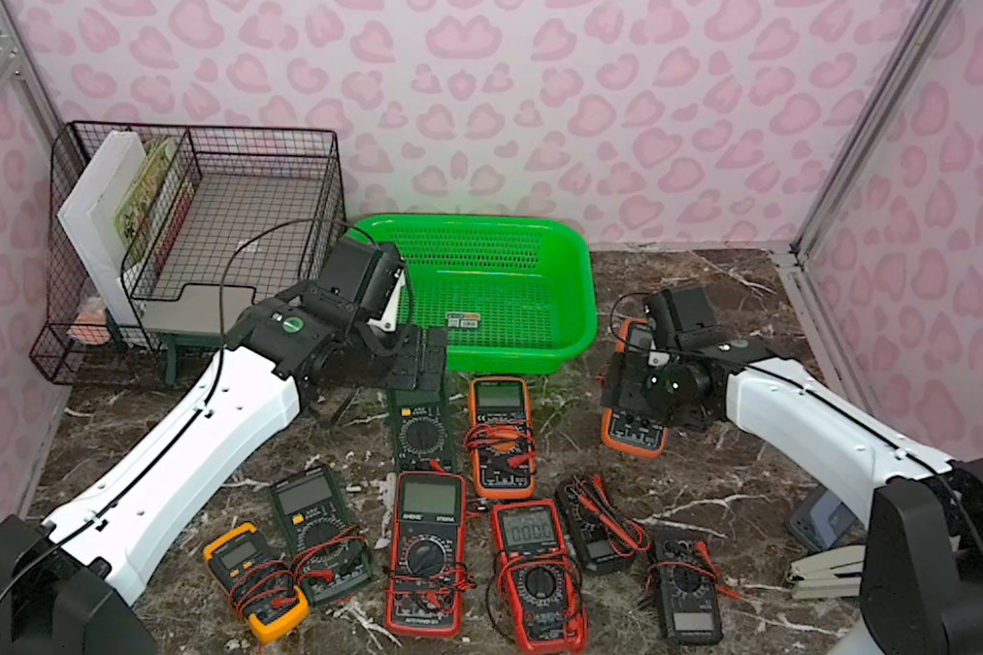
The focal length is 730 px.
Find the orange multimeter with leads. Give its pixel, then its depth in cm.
(505, 463), 93.3 cm
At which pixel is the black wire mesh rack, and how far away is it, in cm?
(163, 230), 98.1 cm
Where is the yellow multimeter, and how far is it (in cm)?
(259, 587), 82.9 cm
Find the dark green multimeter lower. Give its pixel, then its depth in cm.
(322, 522), 90.0 cm
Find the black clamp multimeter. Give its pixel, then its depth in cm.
(685, 567), 83.8 cm
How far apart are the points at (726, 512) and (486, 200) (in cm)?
58.9
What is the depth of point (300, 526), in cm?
89.5
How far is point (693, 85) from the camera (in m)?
1.035
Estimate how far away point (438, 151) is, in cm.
112.2
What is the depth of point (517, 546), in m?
0.855
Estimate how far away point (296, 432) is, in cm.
101.3
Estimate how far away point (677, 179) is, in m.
1.165
